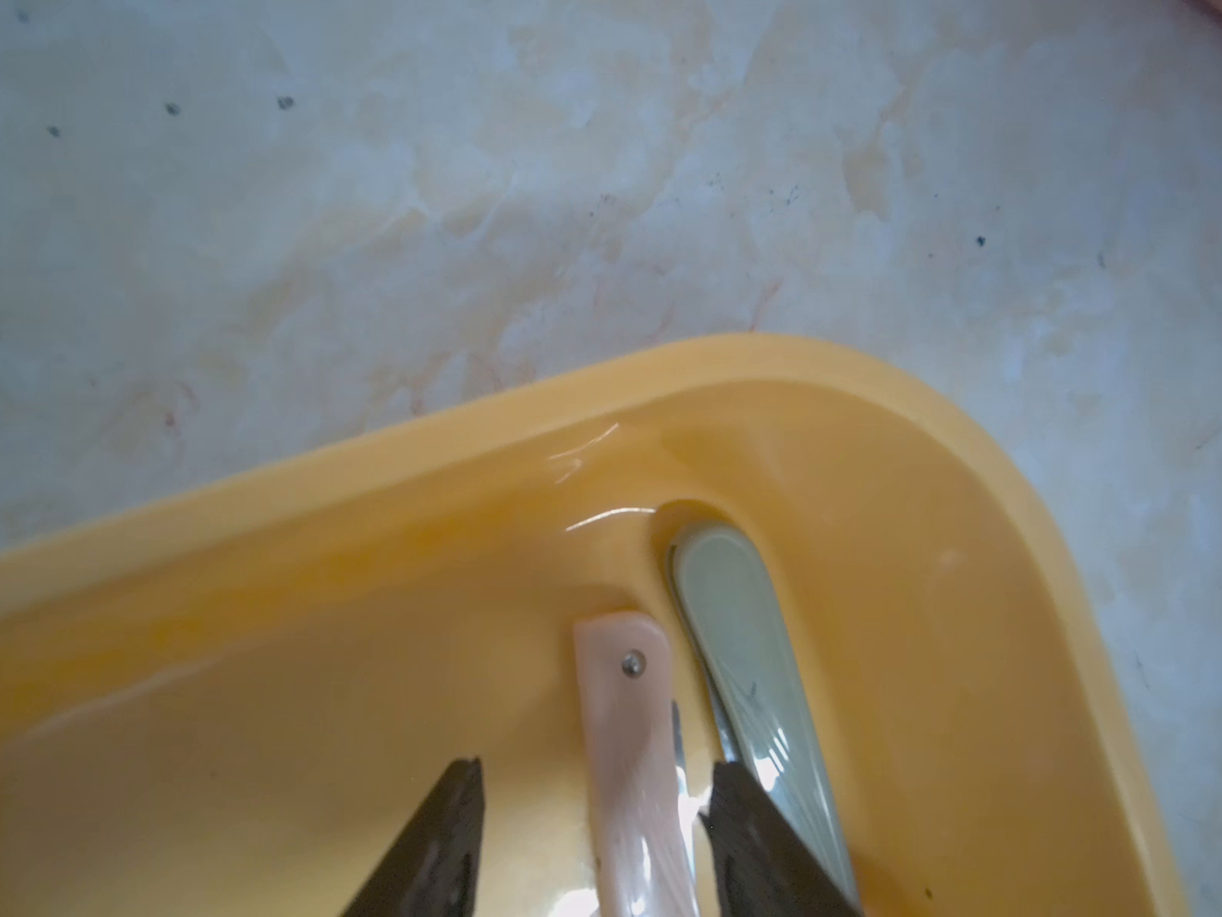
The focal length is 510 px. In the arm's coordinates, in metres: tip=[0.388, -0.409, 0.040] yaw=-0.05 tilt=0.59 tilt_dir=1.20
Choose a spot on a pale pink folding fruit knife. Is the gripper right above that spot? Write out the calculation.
Pale pink folding fruit knife: pixel (624, 698)
Going straight down, the gripper lands at: (567, 747)
Offset right in the image: about 0.009 m
Offset up in the image: about 0.010 m
Image right, in the arm's axes = (cos(yaw), sin(yaw)) = (cos(-0.05), sin(-0.05)) = (0.999, -0.050)
Image up, in the arm's axes = (-sin(yaw), cos(yaw)) = (0.050, 0.999)
Move = offset right * image right + offset up * image up = 0.009 * (0.999, -0.050) + 0.010 * (0.050, 0.999) = (0.009, 0.010) m
Goal = tip + move = (0.388, -0.409) + (0.009, 0.010) = (0.397, -0.399) m
Distance to move = sqrt(0.009^2 + 0.010^2) = 0.013 m
Lined up (within 0.02 m)? 0.013 < 0.02, so yes
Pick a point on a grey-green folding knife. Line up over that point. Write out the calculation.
Grey-green folding knife: pixel (745, 635)
Going straight down, the gripper lands at: (567, 747)
Offset right in the image: about 0.035 m
Offset up in the image: about 0.021 m
Image right, in the arm's axes = (cos(yaw), sin(yaw)) = (cos(-0.05), sin(-0.05)) = (0.999, -0.050)
Image up, in the arm's axes = (-sin(yaw), cos(yaw)) = (0.050, 0.999)
Move = offset right * image right + offset up * image up = 0.035 * (0.999, -0.050) + 0.021 * (0.050, 0.999) = (0.036, 0.019) m
Goal = tip + move = (0.388, -0.409) + (0.036, 0.019) = (0.424, -0.390) m
Distance to move = sqrt(0.036^2 + 0.019^2) = 0.041 m
Lined up before the move (within 0.02 m)? 0.041 >= 0.02, so no
